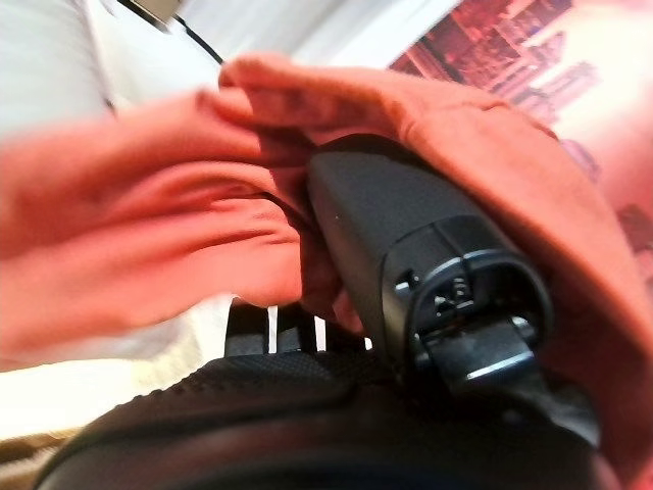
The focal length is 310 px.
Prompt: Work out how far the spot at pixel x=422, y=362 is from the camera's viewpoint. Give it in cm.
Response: Roughly 5.3 centimeters.

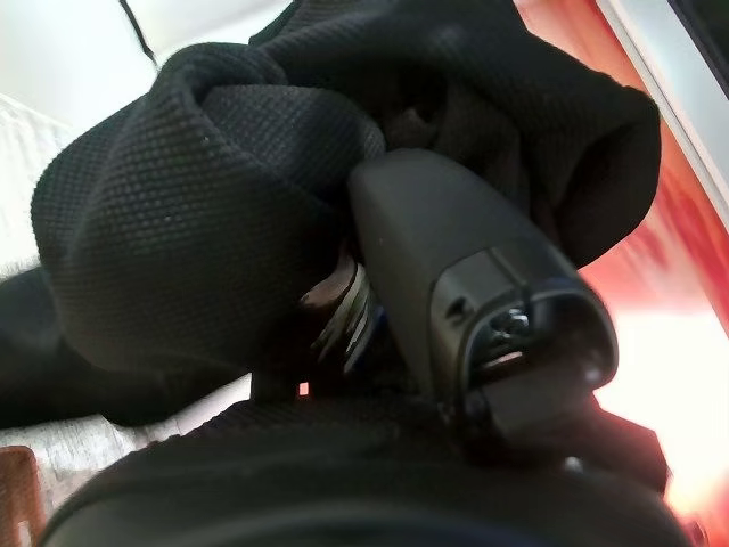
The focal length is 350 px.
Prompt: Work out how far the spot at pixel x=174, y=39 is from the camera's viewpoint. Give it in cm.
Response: Roughly 288.1 centimeters.

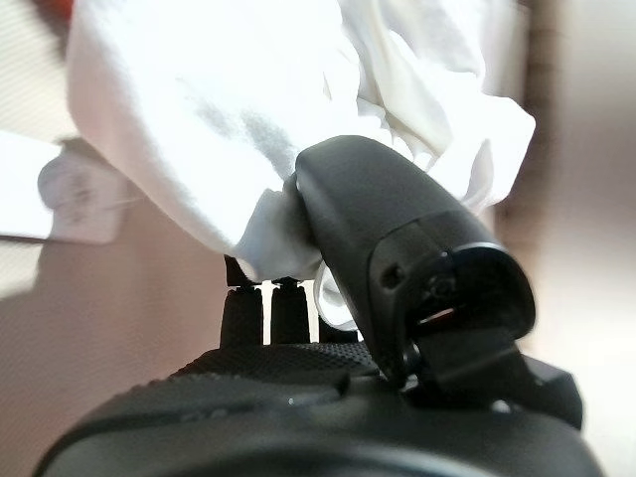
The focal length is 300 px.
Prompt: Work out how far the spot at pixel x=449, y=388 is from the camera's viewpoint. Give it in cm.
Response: Roughly 4.8 centimeters.

